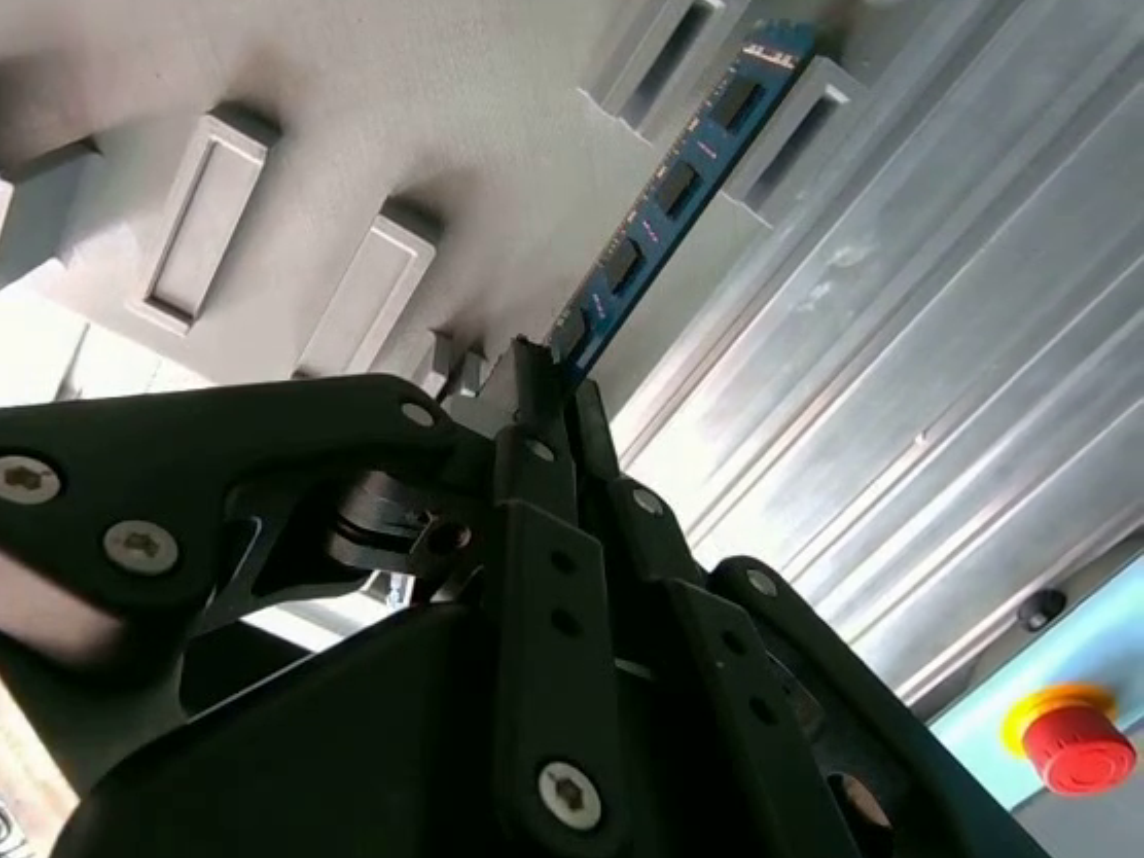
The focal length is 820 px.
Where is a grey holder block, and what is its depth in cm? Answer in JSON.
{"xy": [231, 143], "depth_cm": 19.7}
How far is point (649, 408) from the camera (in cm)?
25.4
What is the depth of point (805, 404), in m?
0.25
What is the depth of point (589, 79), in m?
0.20
